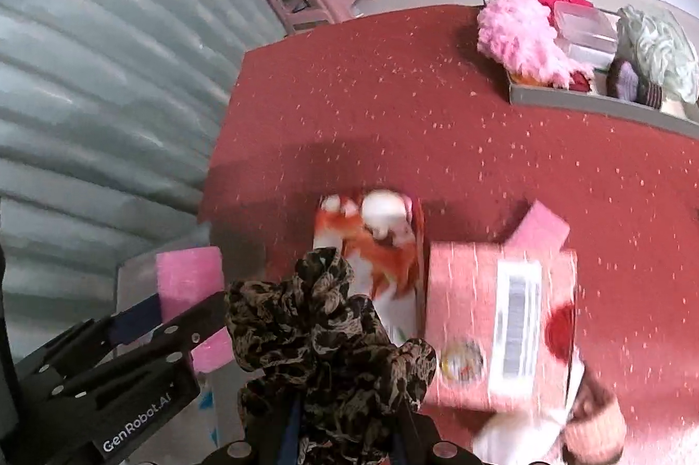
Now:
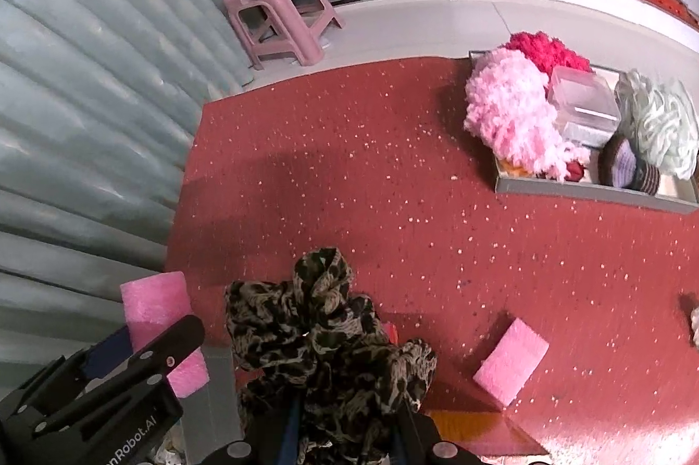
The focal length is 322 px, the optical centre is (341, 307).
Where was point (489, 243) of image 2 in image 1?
[507, 144]
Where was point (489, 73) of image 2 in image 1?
[495, 3]
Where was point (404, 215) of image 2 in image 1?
[428, 121]
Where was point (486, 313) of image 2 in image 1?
[507, 201]
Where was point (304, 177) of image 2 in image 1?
[338, 98]
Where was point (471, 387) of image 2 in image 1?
hidden
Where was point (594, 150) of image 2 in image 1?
[600, 72]
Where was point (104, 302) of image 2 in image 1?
[143, 242]
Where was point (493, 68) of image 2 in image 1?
[498, 0]
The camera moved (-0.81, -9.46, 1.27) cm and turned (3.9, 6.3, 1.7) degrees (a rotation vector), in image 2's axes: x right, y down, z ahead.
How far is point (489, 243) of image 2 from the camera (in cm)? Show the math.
In image 1: (507, 144)
Lens distortion: too large to triangulate
Depth ≈ 29.0 cm
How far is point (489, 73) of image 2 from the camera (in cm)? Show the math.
In image 1: (495, 3)
Lens distortion: too large to triangulate
Depth ≈ 22.0 cm
